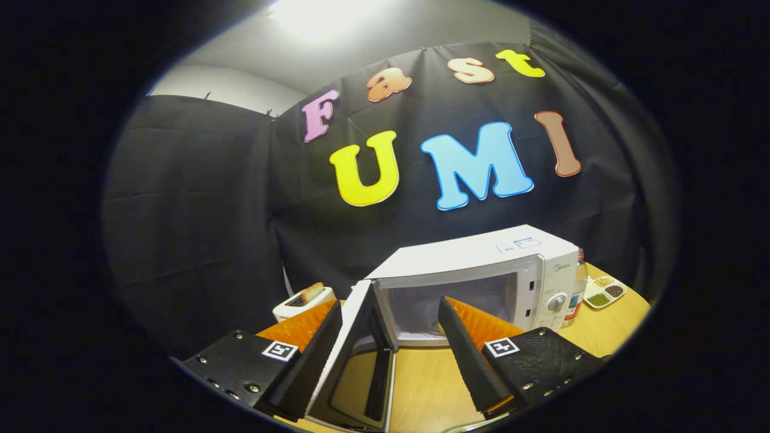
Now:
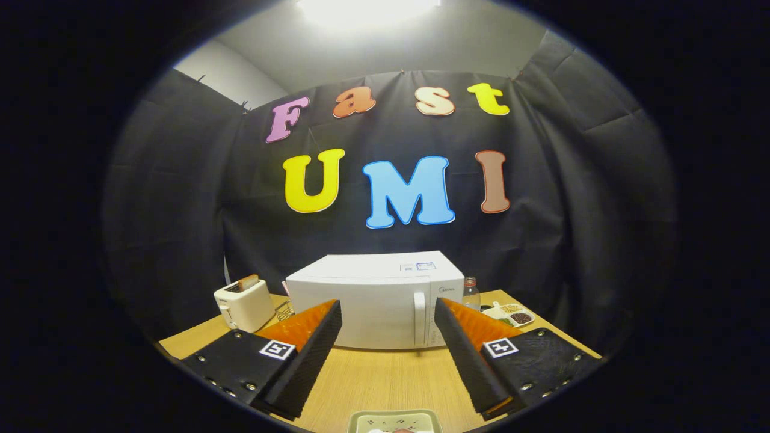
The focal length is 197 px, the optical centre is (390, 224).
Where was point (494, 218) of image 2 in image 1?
[569, 181]
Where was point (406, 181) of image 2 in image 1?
[473, 153]
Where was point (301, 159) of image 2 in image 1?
[349, 150]
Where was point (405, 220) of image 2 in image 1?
[481, 195]
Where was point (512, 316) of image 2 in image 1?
[607, 290]
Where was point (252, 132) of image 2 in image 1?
[286, 135]
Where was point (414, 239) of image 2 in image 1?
[493, 215]
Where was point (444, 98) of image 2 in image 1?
[478, 66]
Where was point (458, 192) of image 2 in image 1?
[529, 157]
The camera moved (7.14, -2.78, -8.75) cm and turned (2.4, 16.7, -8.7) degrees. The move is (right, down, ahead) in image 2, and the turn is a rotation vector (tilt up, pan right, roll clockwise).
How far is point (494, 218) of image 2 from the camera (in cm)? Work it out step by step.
Match in image 1: (569, 181)
Lens distortion: too large to triangulate
Depth by eye ≈ 70.4 cm
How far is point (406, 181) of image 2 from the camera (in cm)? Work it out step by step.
Match in image 1: (473, 153)
Lens distortion: too large to triangulate
Depth by eye ≈ 74.3 cm
